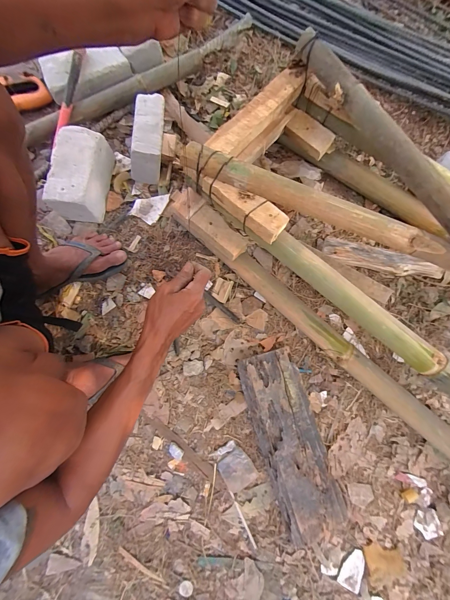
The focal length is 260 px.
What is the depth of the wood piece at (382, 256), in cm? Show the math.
Edges: (322, 247), (442, 273)
True size ≈ 31.3 cm
Size in pixels = √((442 - 322)² + (273 - 247)²) = 123 px
Distance from the camera = focal length × true size / size in pixels = 260 × 31.3 / 123 = 66.2 cm
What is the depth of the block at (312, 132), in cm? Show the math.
Edges: (289, 120), (332, 151)
True size ≈ 13.3 cm
Size in pixels = √((332 - 289)² + (151 - 120)²) = 53 px
Distance from the camera = focal length × true size / size in pixels = 260 × 13.3 / 53 = 65.2 cm
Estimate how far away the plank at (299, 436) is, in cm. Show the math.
Edges: (259, 354), (321, 539)
True size ≈ 42.7 cm
Size in pixels = √((321 - 259)² + (539 - 354)²) = 195 px
Distance from the camera = focal length × true size / size in pixels = 260 × 42.7 / 195 = 56.9 cm
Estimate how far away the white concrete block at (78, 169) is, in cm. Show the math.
Edges: (86, 127), (68, 220)
True size ≈ 23.4 cm
Size in pixels = √((86 - 68)² + (220 - 127)²) = 95 px
Distance from the camera = focal length × true size / size in pixels = 260 × 23.4 / 95 = 64.0 cm
